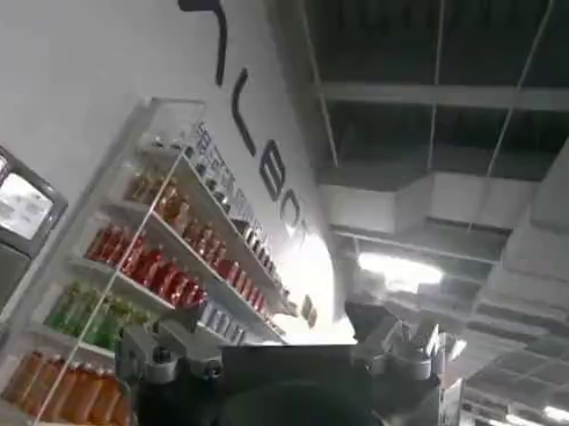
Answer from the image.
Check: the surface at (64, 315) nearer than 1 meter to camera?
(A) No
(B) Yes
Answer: (A) No
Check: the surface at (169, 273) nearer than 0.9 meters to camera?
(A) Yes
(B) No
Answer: (B) No
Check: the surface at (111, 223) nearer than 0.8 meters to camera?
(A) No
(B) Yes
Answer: (A) No
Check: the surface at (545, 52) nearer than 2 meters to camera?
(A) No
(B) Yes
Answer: (A) No
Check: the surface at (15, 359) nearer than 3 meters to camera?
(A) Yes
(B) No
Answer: (A) Yes
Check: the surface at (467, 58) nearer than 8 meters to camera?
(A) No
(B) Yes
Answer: (B) Yes
